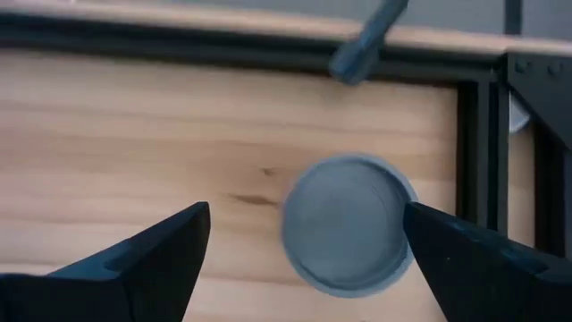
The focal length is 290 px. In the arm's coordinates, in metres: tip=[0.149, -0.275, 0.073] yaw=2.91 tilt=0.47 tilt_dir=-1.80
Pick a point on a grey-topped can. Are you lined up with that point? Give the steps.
Grey-topped can: at (348, 224)
Spot straight below the gripper: (304, 208)
Error right in the image ~ 0.021 m
Error up in the image ~ -0.008 m
Image right, in the arm's axes = (cos(yaw), sin(yaw)) = (cos(2.91), sin(2.91)) = (-0.973, 0.230)
Image up, in the arm's axes = (-sin(yaw), cos(yaw)) = (-0.230, -0.973)
Move = error right * image right + error up * image up = 0.021 * (-0.973, 0.230) + (-0.008) * (-0.230, -0.973) = (-0.019, 0.013) m
New position = tip + move = (0.149, -0.275) + (-0.019, 0.013) = (0.130, -0.262) m
Length of the move = sqrt((-0.019)**2 + 0.013**2) = 0.023 m
Lined up (within 0.02 m)? 0.023 >= 0.02, so no
